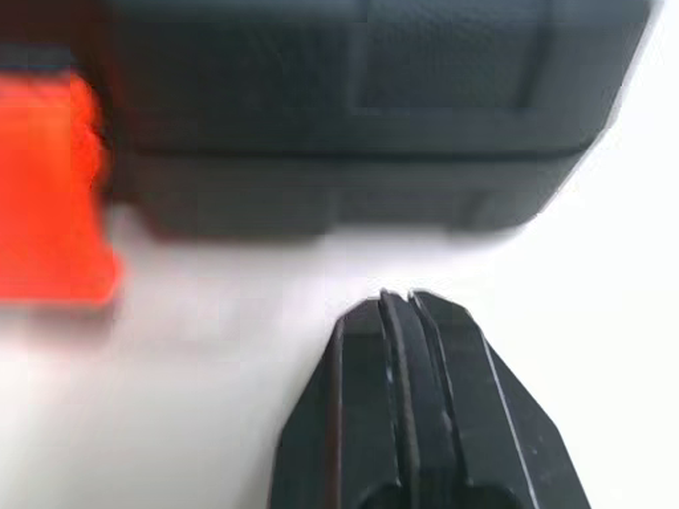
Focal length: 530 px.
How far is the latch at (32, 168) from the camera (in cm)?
7.2
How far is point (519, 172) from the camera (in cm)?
9.4
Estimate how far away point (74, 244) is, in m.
0.072
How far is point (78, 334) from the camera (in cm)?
9.3
